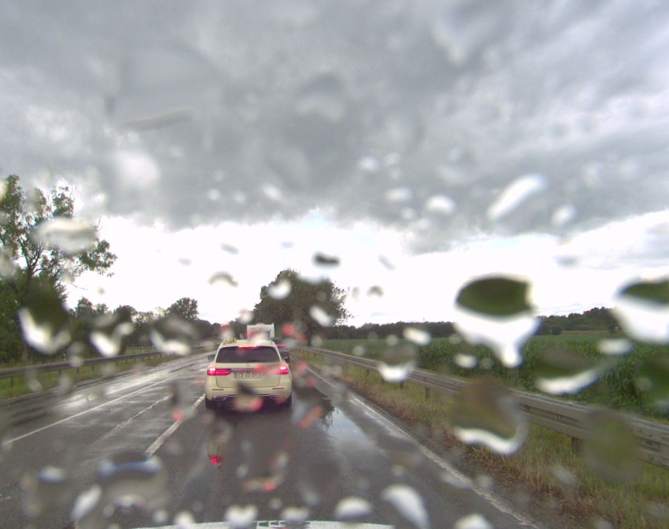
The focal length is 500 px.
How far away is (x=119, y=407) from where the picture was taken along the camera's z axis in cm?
1044

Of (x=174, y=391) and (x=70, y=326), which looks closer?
(x=174, y=391)

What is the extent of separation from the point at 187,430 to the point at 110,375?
16.5 m

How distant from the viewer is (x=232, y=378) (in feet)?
30.7

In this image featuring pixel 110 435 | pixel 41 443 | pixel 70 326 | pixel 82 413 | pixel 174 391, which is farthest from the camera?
pixel 70 326

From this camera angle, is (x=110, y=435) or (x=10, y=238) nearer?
(x=110, y=435)

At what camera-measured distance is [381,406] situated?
1032cm

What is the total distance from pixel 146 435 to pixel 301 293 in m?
58.0

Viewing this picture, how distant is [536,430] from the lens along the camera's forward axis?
7.36 m

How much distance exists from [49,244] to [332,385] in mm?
22053

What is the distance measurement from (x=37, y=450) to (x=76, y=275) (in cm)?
2536

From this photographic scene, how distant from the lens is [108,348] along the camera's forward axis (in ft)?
194

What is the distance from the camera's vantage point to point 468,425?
7.22m

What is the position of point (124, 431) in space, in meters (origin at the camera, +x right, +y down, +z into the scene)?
(-3.47, 2.69, 7.55)

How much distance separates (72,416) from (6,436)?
1951 millimetres

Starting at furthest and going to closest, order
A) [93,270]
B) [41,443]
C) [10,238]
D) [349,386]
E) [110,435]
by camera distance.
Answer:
[93,270], [10,238], [349,386], [110,435], [41,443]

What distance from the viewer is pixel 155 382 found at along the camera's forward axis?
16947mm

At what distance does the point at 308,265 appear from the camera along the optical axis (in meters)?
69.2

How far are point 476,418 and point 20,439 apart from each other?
280 inches

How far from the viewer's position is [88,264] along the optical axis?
1078 inches

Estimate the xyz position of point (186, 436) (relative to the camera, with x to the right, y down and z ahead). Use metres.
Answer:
(-2.32, 2.62, 7.26)

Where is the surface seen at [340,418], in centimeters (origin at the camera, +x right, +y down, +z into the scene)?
(8, 274, 880)

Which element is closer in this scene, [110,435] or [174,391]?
[110,435]
